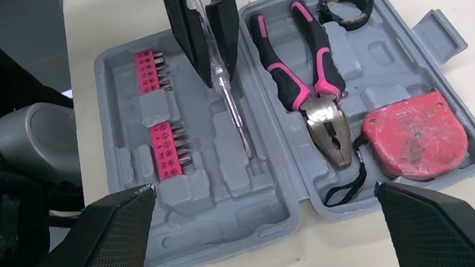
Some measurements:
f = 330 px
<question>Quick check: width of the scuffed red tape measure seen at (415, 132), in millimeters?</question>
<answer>57 mm</answer>
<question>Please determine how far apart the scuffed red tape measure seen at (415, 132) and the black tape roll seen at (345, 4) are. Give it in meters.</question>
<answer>0.139 m</answer>
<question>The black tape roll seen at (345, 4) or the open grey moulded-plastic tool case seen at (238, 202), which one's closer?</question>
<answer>The open grey moulded-plastic tool case</answer>
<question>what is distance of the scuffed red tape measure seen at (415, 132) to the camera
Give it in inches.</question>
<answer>8.4 in</answer>
